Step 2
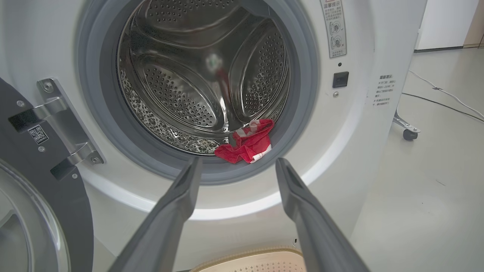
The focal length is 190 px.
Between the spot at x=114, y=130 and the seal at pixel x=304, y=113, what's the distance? 28.0 centimeters
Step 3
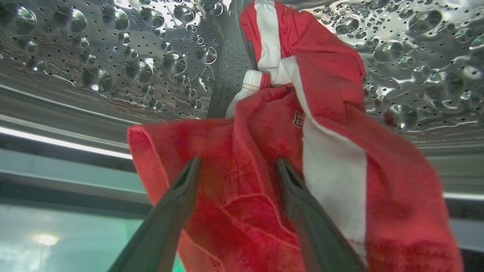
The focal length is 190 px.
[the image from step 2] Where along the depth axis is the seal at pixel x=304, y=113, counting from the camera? 27.2 centimeters
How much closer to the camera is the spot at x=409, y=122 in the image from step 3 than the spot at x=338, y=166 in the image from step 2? 13.5 centimeters
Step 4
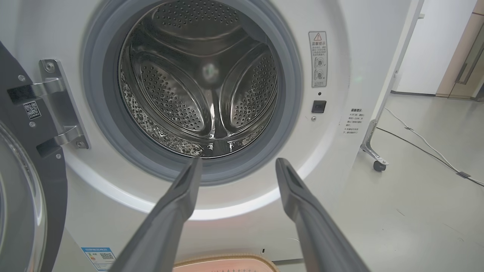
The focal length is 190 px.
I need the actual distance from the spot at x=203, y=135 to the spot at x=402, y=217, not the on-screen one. 82.1 centimeters
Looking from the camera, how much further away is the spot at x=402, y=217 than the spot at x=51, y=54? 46.7 centimeters
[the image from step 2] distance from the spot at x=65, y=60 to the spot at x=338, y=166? 42.3 centimeters
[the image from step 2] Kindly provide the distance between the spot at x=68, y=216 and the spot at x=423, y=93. 182.2 centimeters
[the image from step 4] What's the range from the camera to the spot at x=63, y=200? 25.0 centimeters
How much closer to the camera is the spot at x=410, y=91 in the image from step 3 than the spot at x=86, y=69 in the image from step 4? 4.7 centimeters
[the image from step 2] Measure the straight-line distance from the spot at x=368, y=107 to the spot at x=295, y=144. 11.5 centimeters
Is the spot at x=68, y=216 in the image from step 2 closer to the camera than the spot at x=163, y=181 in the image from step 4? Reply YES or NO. YES
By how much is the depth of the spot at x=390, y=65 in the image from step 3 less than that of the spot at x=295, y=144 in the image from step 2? 10.7 centimeters
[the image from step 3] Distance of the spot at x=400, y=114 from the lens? 19.5 centimeters
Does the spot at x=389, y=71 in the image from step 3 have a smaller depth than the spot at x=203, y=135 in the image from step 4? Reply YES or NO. YES
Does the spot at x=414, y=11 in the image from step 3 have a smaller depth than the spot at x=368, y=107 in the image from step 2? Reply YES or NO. YES
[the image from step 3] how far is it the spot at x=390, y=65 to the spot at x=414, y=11 5.6 centimeters
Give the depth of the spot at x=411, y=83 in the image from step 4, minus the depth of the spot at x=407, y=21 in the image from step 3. 214.9 centimeters
